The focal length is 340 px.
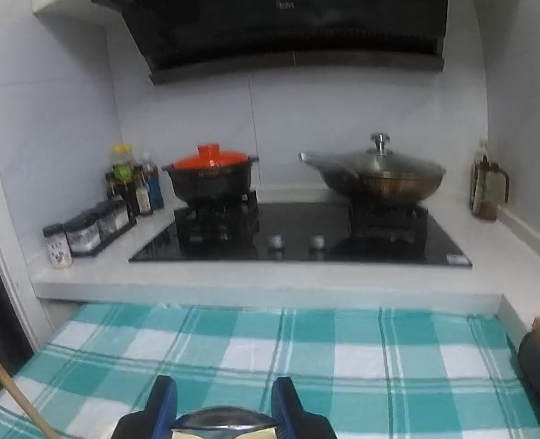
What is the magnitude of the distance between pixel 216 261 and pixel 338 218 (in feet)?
1.200

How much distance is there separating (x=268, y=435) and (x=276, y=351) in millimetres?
266

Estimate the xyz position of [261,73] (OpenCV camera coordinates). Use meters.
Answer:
(-0.014, -0.461, 1.004)

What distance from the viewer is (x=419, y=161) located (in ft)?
2.503

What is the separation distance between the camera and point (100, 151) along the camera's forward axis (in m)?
0.984

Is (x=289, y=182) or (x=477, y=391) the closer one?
(x=477, y=391)

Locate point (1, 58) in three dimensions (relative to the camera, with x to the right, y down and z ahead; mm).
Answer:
(-598, -437, 564)

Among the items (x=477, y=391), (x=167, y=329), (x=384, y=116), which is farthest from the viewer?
(x=384, y=116)

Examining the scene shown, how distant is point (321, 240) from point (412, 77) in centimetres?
65.4

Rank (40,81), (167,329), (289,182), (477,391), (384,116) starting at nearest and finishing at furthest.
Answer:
(477,391) → (167,329) → (40,81) → (384,116) → (289,182)

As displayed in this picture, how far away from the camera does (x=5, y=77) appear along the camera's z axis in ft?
1.920

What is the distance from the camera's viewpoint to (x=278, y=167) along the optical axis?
109.5 centimetres

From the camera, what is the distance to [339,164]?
58.6 cm

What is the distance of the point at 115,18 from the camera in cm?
93.1

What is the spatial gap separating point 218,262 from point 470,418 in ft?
1.757

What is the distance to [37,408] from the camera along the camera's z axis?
36.2 centimetres

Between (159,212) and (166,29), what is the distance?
0.591 m

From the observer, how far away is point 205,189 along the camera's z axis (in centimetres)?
79.6

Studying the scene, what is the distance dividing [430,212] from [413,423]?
2.375ft

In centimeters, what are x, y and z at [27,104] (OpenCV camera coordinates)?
(-58.0, -33.1, 66.8)

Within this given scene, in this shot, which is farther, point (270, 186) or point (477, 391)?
point (270, 186)

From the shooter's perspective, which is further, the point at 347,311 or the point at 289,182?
the point at 289,182

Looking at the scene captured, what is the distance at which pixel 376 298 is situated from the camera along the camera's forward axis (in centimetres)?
55.5
